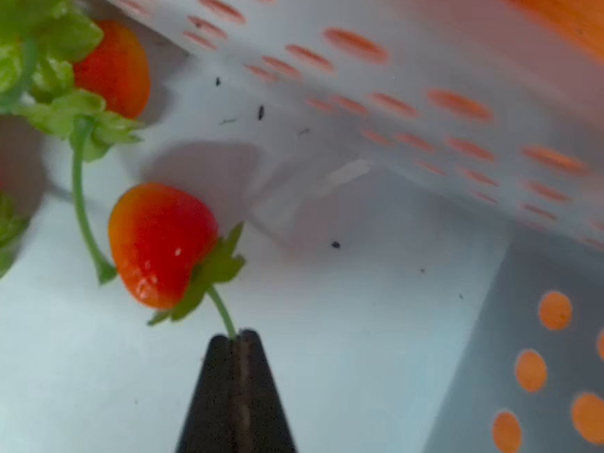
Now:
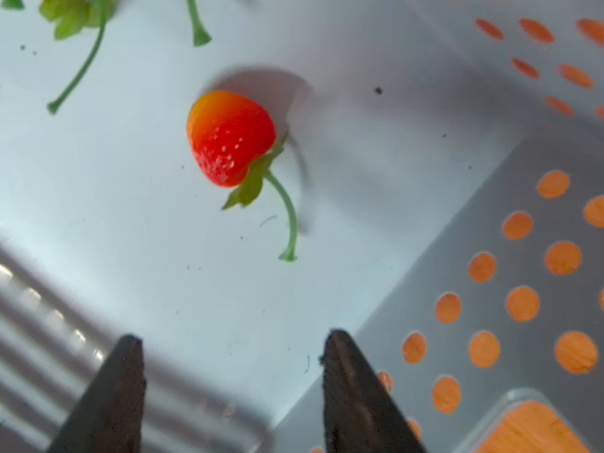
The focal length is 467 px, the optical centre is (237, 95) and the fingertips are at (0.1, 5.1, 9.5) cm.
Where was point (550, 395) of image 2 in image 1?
out of view
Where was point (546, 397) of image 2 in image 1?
out of view
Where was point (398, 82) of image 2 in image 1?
[355, 227]
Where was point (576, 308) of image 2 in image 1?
out of view
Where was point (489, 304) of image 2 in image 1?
out of view
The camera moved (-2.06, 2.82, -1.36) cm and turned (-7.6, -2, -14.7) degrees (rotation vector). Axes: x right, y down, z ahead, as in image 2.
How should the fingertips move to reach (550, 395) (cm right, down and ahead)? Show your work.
Match in image 1: out of view, so can't triangulate
Depth ≈ 10.0 cm
Right of the camera ≈ 6.7 cm
Down from the camera ≈ 6.0 cm
Offset = (right, down, depth) − fingertips = (6.7, 6.0, 10.0) − (0.1, 5.1, 9.5) = (6.6, 0.9, 0.5) cm
Between the fingers? no
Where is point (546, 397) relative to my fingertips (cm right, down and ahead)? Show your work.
Match in image 1: out of view, so can't triangulate
Depth ≈ 10.0 cm
Right of the camera ≈ 6.6 cm
Down from the camera ≈ 6.1 cm
Offset = (right, down, depth) − fingertips = (6.6, 6.1, 10.0) − (0.1, 5.1, 9.5) = (6.5, 1.0, 0.5) cm
Between the fingers? no
